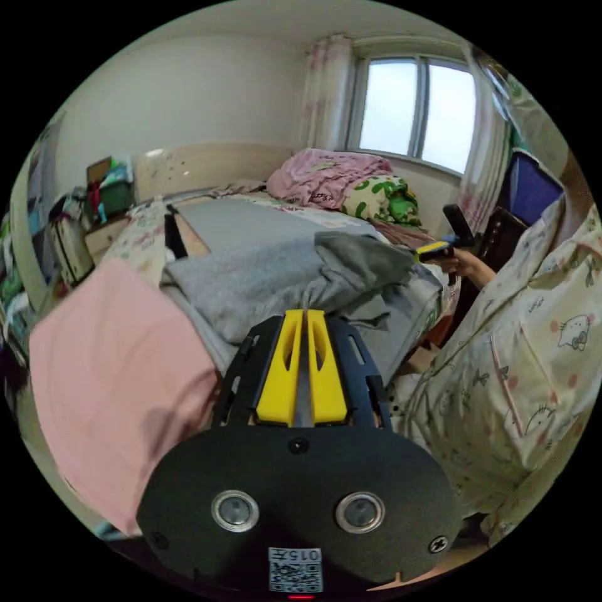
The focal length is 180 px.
[request] For this photo, is the spot at pixel (380, 211) or the spot at pixel (190, 353) closer to the camera?
[reply] the spot at pixel (190, 353)
[request] What's the length of the vector from the spot at pixel (229, 180) to the spot at pixel (192, 188)?
[reply] 49.3 centimeters
[request] Roughly how far is the spot at pixel (360, 203) from the spot at pixel (190, 353) in the actual scene?
[reply] 127.4 centimeters
[request] In this image, which is closer: the spot at pixel (192, 188) or the spot at pixel (360, 203)?
[reply] the spot at pixel (360, 203)
[request] What distance separates the spot at pixel (342, 185) from the camera?
[reply] 109.3 centimeters
[request] How far from the camera would you say the spot at pixel (438, 209) is?
[reply] 118.4 centimeters
